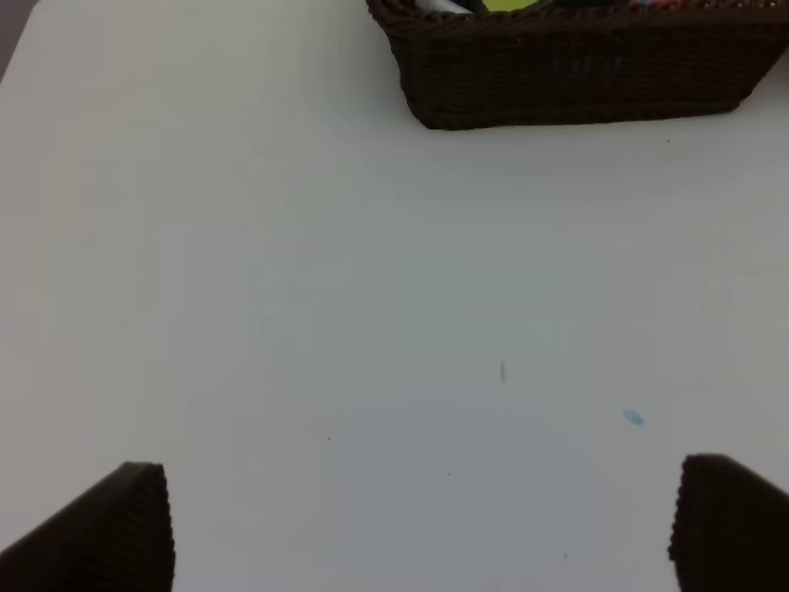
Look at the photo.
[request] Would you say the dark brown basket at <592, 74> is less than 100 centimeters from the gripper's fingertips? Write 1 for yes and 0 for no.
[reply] 1
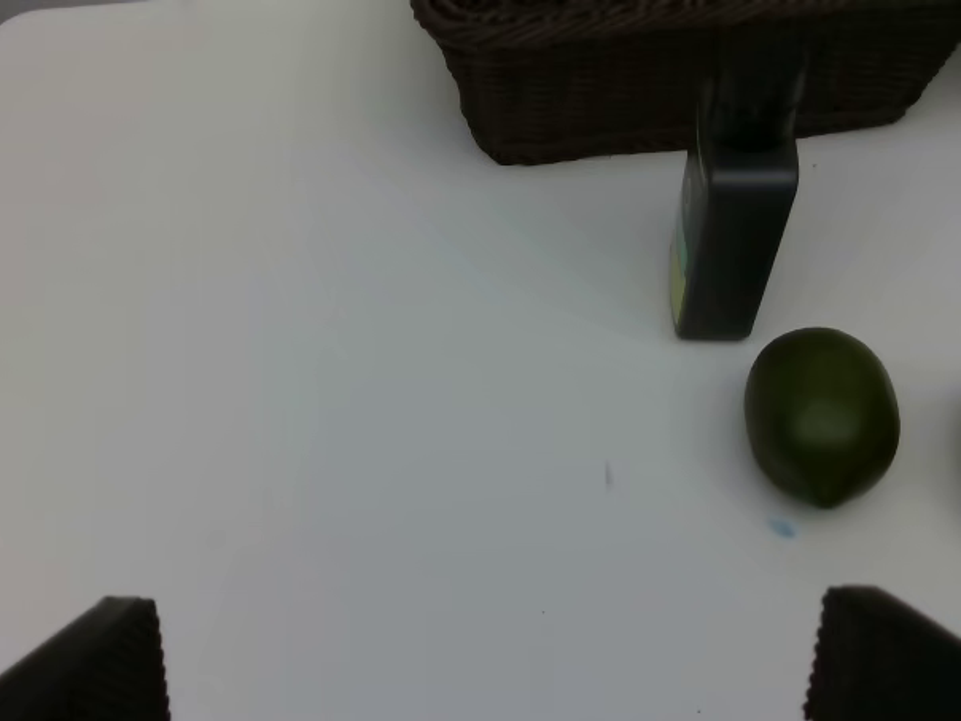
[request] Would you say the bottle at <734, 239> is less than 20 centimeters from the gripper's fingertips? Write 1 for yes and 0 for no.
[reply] 0
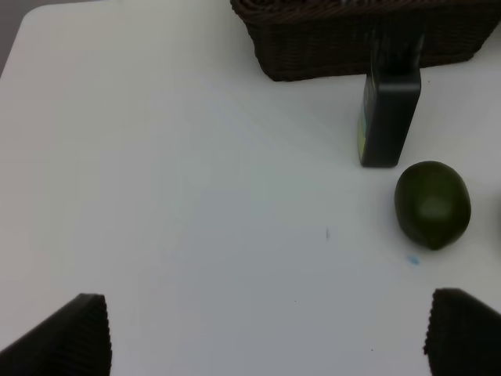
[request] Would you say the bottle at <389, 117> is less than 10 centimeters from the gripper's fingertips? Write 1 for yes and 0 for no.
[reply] 0
